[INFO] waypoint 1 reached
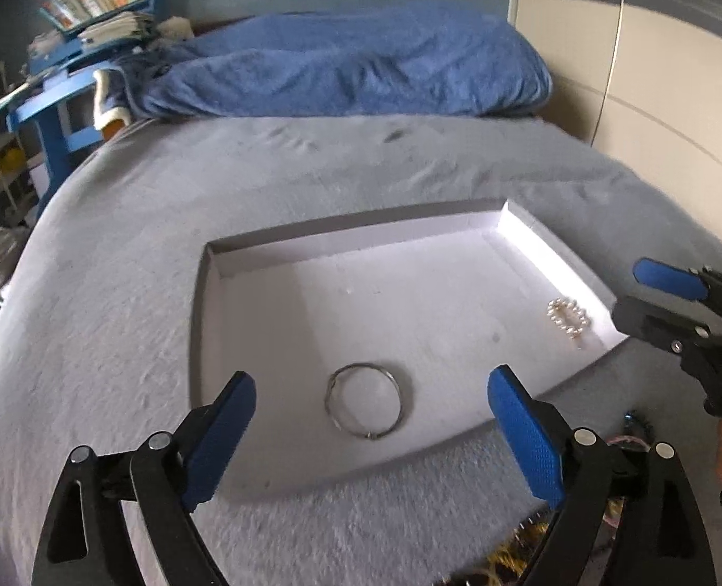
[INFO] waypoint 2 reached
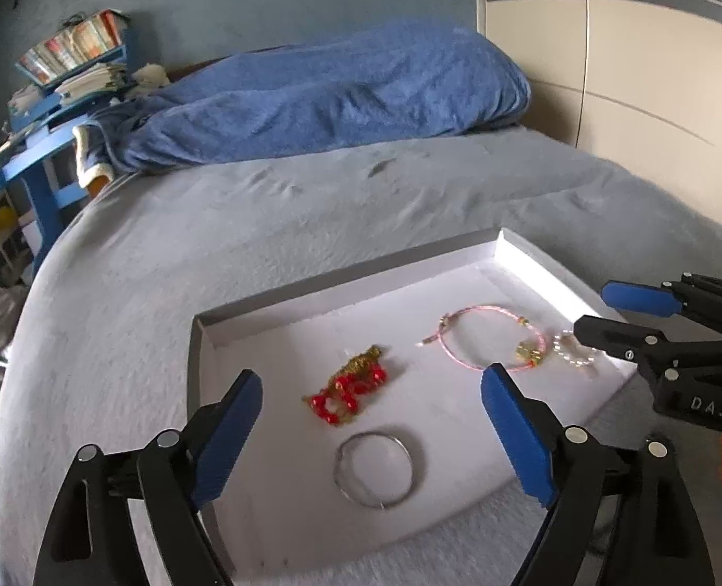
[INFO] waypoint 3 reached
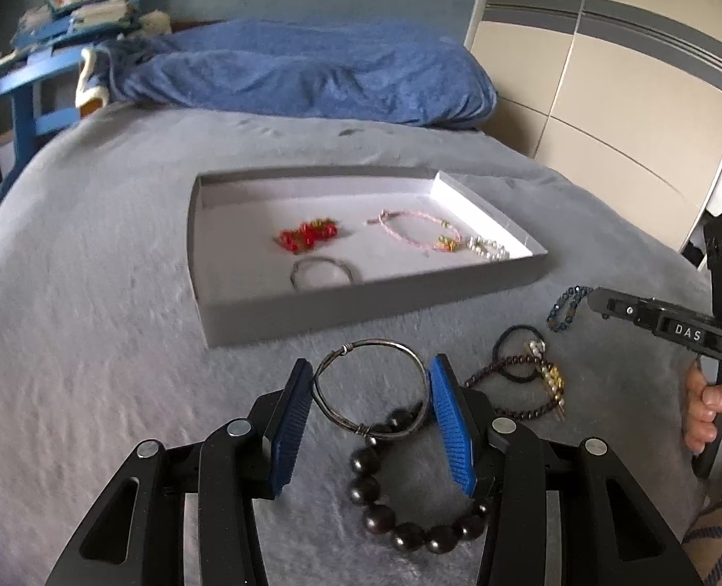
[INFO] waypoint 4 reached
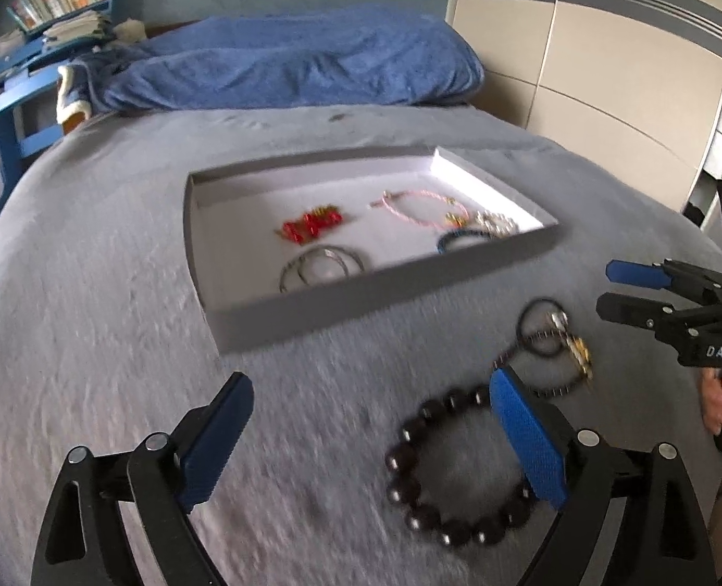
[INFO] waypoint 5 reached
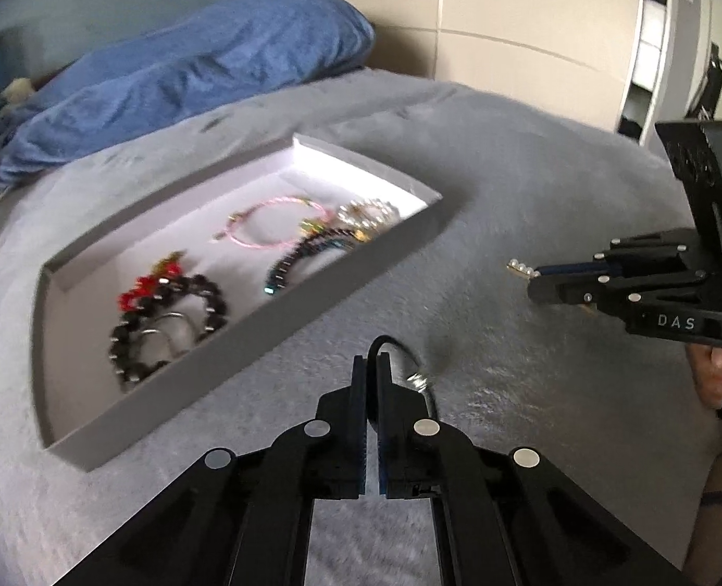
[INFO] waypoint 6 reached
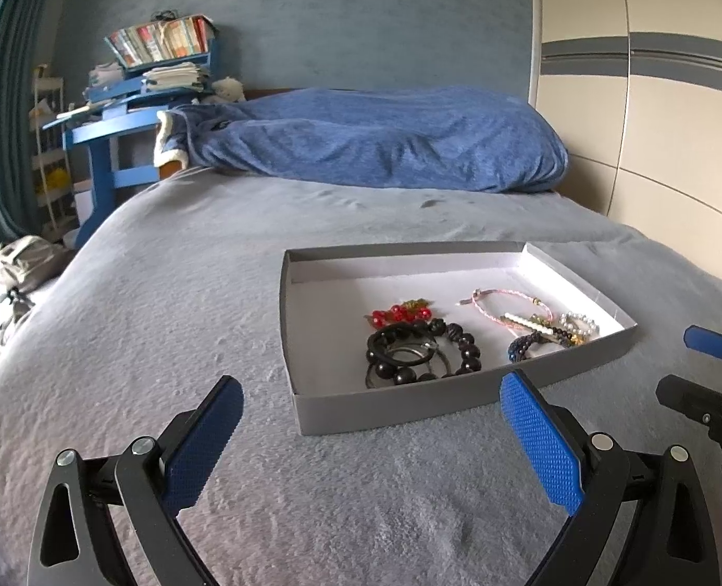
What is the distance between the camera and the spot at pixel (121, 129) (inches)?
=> about 38 inches
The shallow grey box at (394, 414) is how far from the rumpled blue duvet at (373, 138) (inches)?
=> about 36 inches
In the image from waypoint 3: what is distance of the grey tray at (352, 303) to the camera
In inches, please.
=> about 7 inches
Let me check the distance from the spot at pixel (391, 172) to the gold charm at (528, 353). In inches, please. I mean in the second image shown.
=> about 17 inches
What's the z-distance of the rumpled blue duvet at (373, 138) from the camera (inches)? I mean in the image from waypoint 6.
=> about 36 inches
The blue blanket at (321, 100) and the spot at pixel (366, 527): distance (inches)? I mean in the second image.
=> about 35 inches
